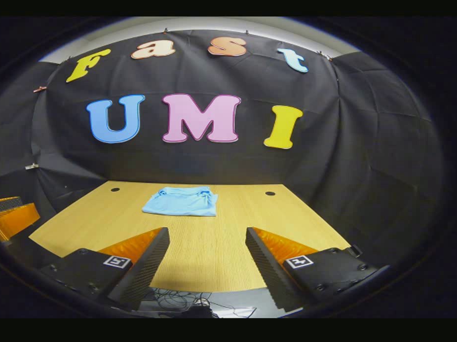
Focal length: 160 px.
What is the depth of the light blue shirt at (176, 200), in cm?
41.6
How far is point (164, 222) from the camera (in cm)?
30.6
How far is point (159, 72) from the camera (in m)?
0.337
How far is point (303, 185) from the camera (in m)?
0.499
